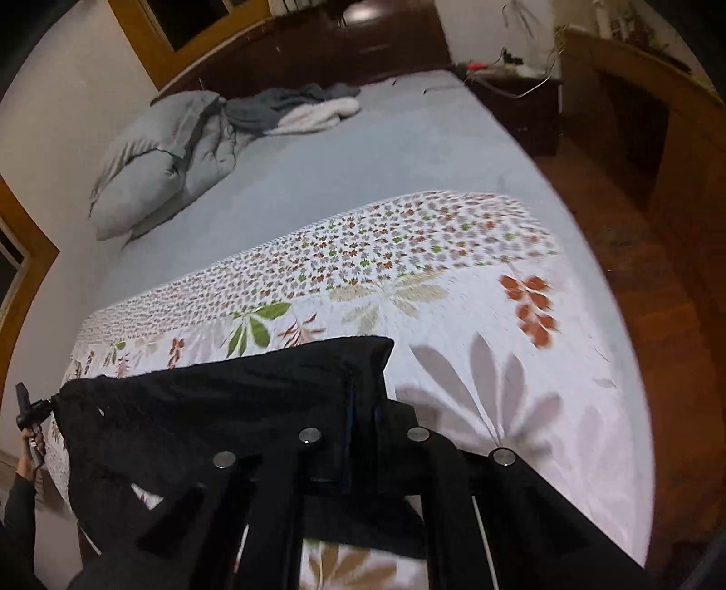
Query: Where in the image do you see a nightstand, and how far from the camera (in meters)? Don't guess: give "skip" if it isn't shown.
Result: column 517, row 104, 0.889 meters
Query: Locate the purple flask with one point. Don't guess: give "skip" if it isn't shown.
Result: skip
